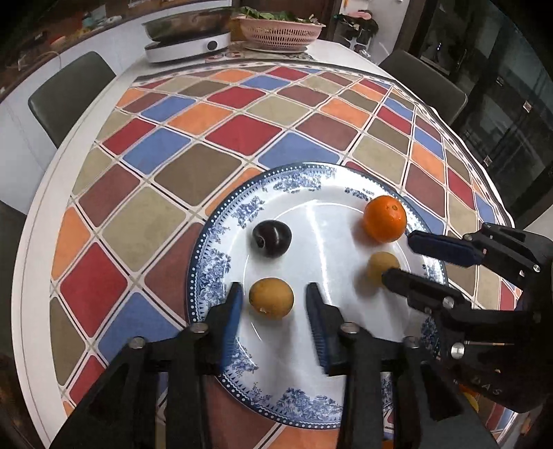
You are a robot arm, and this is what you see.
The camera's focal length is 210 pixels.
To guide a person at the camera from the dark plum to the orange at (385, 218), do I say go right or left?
Right
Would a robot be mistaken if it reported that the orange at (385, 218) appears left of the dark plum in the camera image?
Yes
